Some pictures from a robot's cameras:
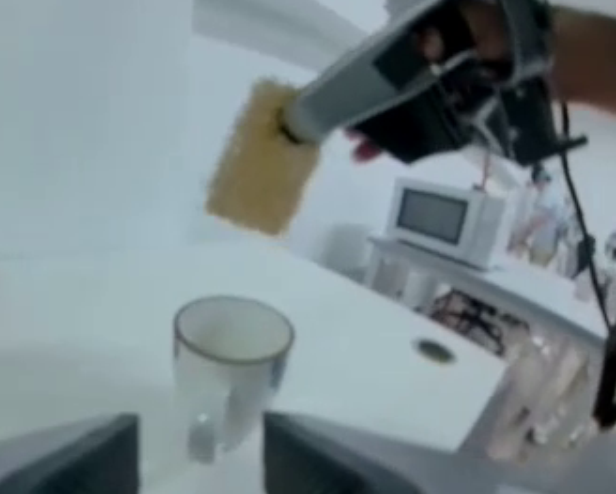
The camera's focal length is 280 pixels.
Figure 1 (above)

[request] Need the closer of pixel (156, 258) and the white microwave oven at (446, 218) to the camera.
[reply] Pixel (156, 258).
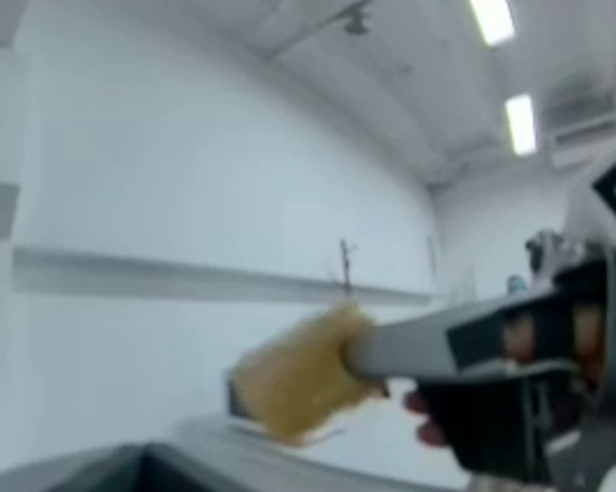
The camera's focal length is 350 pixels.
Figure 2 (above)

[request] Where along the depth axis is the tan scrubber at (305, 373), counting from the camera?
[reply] 0.178 m.
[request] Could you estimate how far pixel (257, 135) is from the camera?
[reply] 2.148 m.
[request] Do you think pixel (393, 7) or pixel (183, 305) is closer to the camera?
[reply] Pixel (183, 305).
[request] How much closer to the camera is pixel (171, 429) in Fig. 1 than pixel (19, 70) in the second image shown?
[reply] 0.612 m.
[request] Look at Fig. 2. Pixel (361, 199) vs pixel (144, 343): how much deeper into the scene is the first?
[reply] 2.047 m.
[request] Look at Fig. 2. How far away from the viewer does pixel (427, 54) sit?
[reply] 3.250 m.
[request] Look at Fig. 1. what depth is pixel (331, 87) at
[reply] 0.124 m.
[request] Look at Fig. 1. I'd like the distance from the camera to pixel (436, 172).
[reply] 1.828 m.
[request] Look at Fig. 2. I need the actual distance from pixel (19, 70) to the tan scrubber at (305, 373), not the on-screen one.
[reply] 1.229 m.
